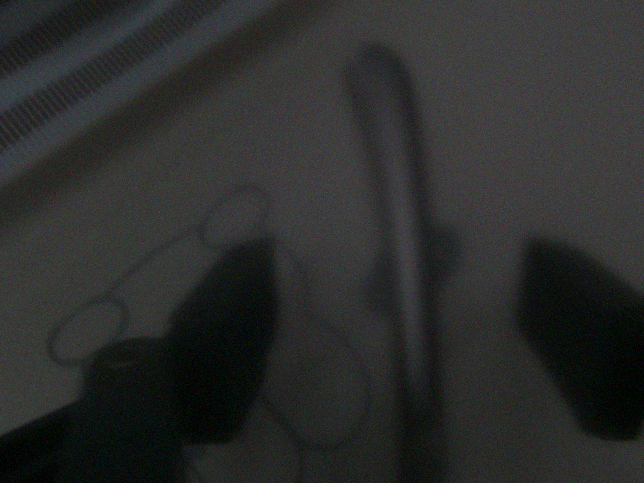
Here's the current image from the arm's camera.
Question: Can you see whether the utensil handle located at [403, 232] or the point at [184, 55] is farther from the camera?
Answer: the point at [184, 55]

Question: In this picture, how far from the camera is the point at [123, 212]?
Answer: 125 millimeters

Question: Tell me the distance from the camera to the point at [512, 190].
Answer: 124 millimeters

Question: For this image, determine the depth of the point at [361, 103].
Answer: 132 millimeters

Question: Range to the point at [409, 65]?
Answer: 135 millimeters

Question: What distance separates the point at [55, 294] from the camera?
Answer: 120 millimeters

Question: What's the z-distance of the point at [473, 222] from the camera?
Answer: 122 millimeters

